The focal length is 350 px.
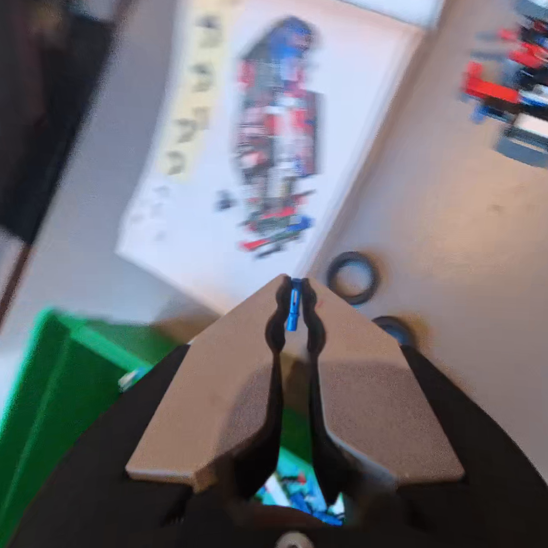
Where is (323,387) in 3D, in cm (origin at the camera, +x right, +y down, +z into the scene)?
(1.2, 2.8, 7.9)

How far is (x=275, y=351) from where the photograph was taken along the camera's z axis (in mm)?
98

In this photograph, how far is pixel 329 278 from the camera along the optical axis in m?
0.281

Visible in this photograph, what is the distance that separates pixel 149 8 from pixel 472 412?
1.485 feet

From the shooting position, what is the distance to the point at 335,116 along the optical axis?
0.912 feet

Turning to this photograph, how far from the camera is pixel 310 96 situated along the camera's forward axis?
0.938ft

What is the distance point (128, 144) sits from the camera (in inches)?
15.00

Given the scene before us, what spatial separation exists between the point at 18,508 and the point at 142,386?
0.343 metres

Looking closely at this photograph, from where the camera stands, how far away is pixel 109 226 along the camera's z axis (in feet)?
1.248

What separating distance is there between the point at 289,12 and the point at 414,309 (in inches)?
9.62

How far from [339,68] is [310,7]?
0.052 m

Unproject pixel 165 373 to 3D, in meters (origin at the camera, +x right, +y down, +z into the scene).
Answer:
(-0.026, 0.026, 0.086)

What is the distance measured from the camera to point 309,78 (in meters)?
0.285

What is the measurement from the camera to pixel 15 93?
0.409 meters

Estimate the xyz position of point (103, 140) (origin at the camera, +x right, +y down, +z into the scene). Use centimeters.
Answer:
(-17.2, -13.1, 39.4)

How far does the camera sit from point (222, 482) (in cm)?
6.2
